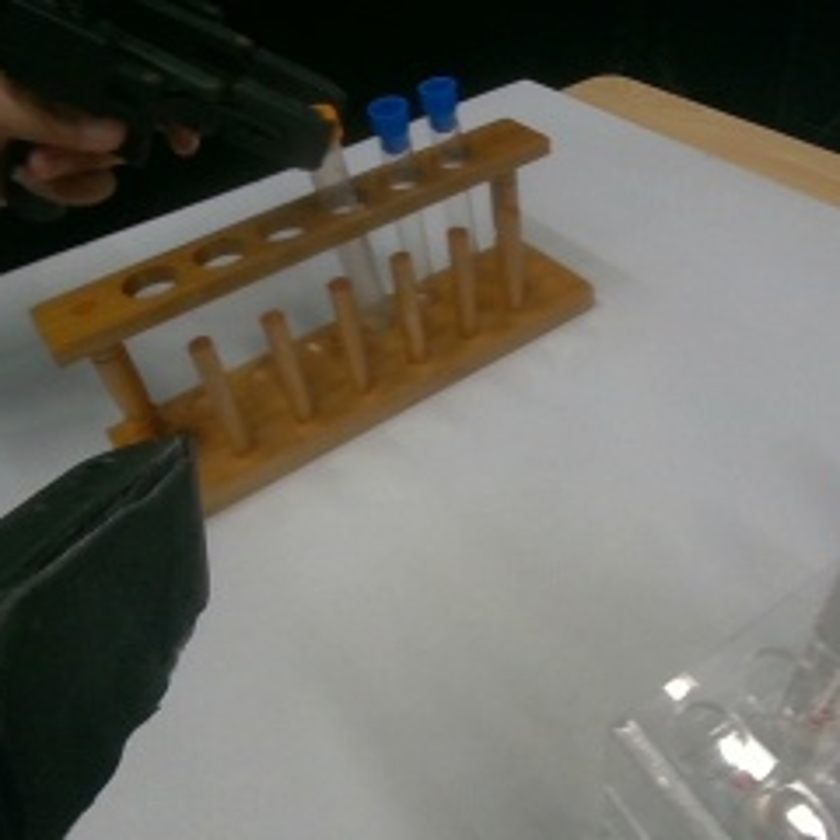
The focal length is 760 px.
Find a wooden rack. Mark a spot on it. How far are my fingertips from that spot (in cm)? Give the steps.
Where the fingertips would meet: at (556, 463), depth ≈ 11.2 cm
Wooden rack: at (278, 407), depth ≈ 34.8 cm
Forward = object depth − fingertip depth = 34.8 − 11.2 = 23.6 cm
Right of the fingertips ≈ -10.8 cm
Down from the fingertips ≈ -1.2 cm
Distance = √(forward² + right² + down²) = √(23.6² + (-10.8)² + (-1.2)²) = 26.0 cm
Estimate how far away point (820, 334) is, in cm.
37.9
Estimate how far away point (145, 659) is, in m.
0.074
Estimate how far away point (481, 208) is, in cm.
49.6
